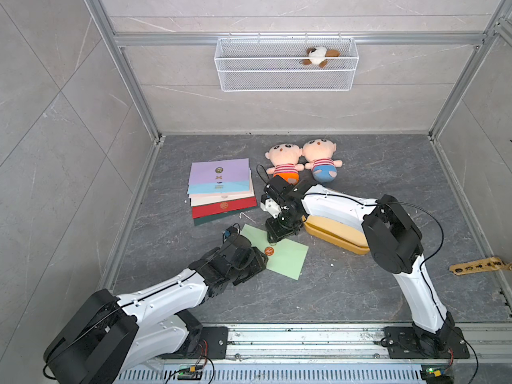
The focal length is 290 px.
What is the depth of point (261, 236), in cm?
94.5
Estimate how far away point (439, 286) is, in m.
0.847
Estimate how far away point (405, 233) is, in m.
0.573
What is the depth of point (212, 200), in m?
1.013
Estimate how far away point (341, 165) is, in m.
1.054
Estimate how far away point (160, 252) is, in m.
0.908
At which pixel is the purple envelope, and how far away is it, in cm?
(223, 171), 111.1 cm
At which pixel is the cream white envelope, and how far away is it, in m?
(198, 199), 1.020 m
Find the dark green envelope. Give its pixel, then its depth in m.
(203, 219), 0.982 m
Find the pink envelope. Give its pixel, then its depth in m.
(221, 193), 1.035 m
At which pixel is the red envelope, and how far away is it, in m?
(197, 211), 0.995 m
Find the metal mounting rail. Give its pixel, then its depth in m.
(273, 347), 0.750 m
